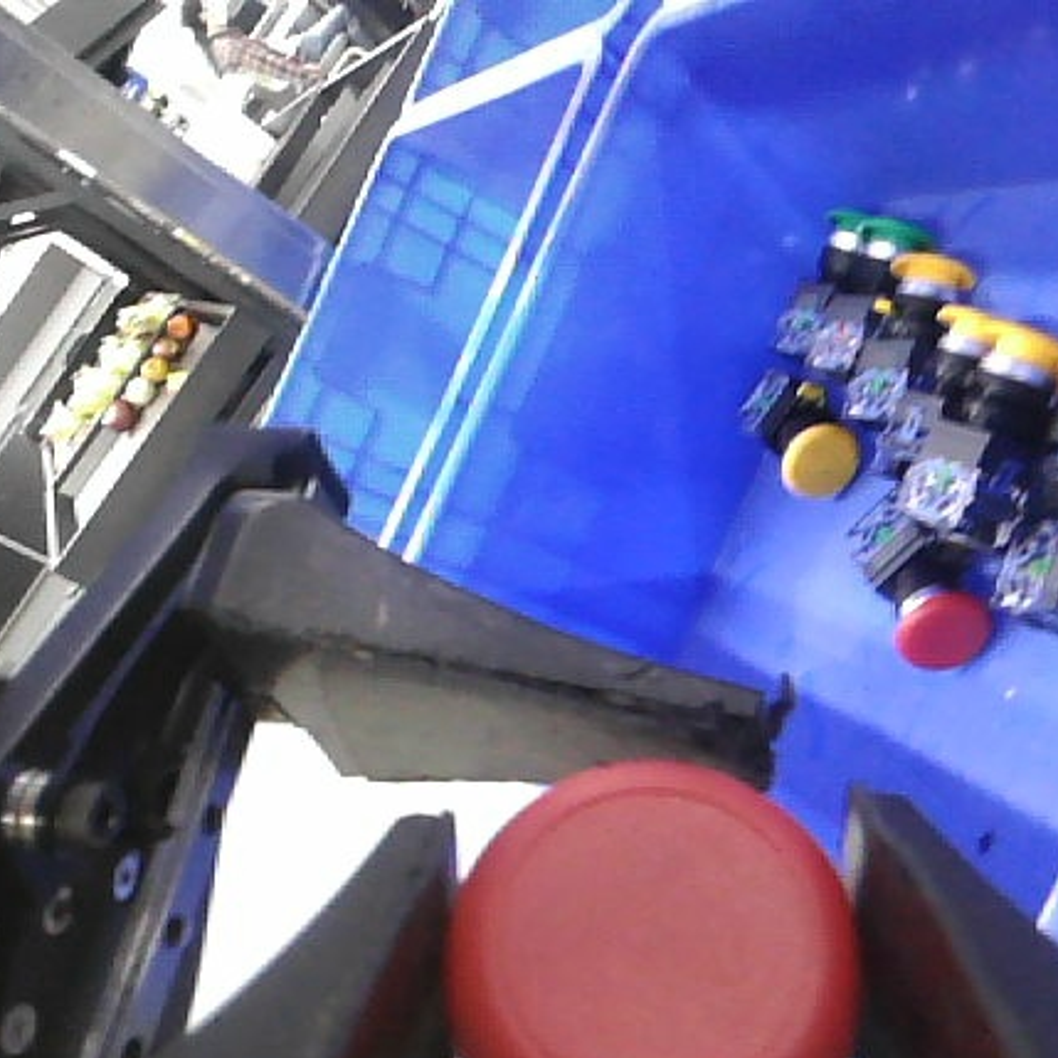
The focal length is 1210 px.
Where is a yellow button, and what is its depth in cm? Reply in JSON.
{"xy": [820, 467], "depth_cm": 58.0}
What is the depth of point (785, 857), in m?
0.112
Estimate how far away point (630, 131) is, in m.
0.584
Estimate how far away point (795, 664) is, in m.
0.574
